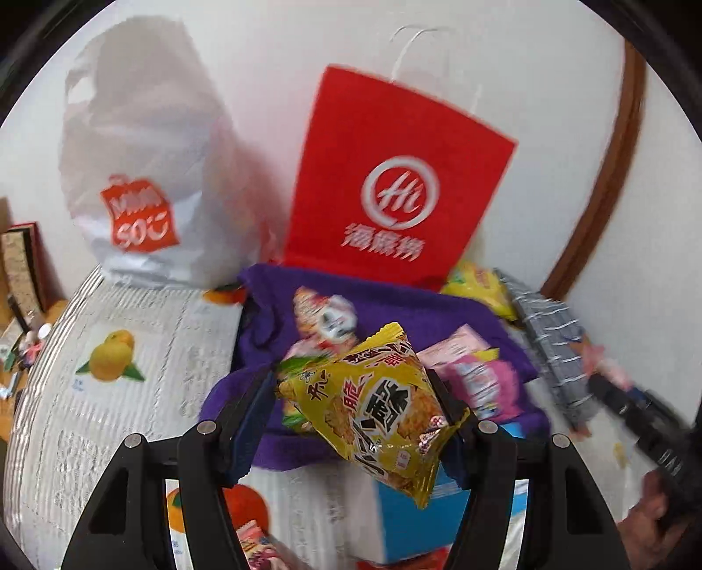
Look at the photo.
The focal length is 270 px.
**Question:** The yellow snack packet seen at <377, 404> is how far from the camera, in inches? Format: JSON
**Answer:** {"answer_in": 3}

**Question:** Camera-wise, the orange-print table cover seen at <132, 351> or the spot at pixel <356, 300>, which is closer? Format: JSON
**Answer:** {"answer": "orange-print table cover seen at <132, 351>"}

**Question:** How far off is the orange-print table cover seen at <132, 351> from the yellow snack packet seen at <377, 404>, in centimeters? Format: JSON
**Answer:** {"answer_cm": 25}

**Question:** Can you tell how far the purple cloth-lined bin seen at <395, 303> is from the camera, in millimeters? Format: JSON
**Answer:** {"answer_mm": 356}

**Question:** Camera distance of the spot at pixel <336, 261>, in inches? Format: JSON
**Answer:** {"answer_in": 13}

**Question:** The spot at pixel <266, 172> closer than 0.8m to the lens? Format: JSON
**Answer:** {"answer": true}

